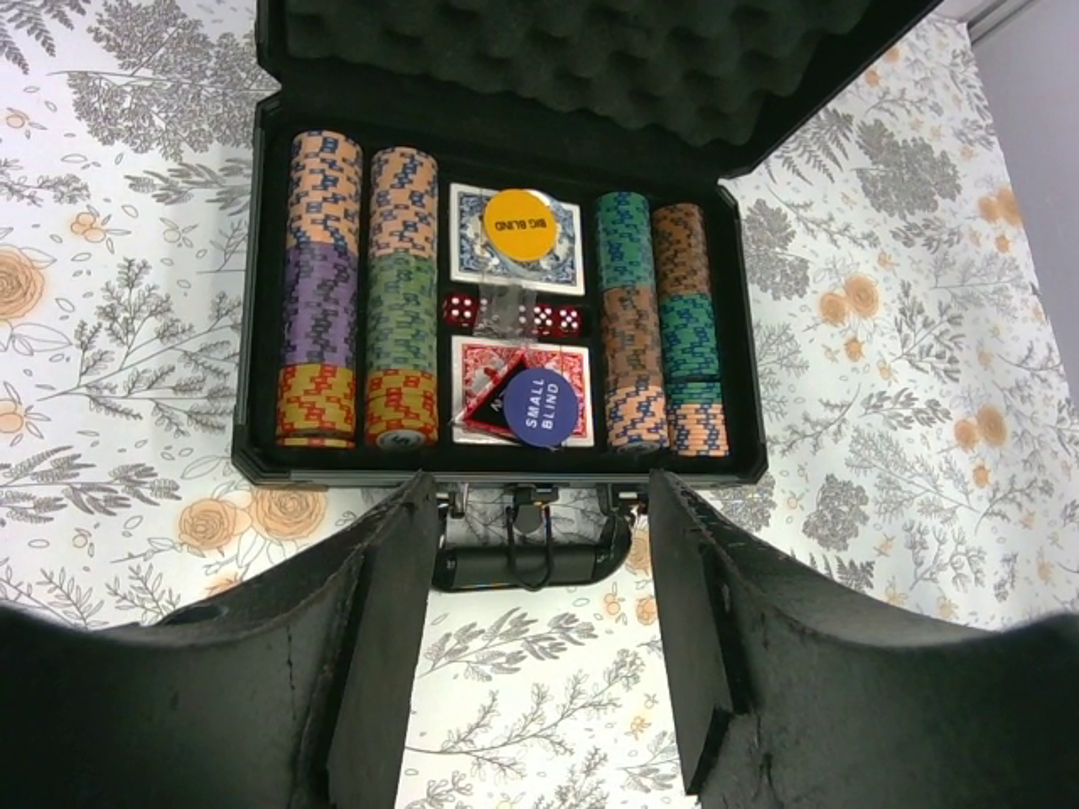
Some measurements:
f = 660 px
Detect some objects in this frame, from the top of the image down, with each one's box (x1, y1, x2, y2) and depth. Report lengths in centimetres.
black poker case: [233, 0, 937, 489], 40.4 cm
yellow big blind button: [484, 189, 556, 261], 41.2 cm
red die: [442, 292, 477, 329], 40.0 cm
red die: [534, 303, 556, 337], 42.3 cm
red die: [553, 307, 582, 337], 42.7 cm
purple poker chip: [504, 367, 580, 447], 39.0 cm

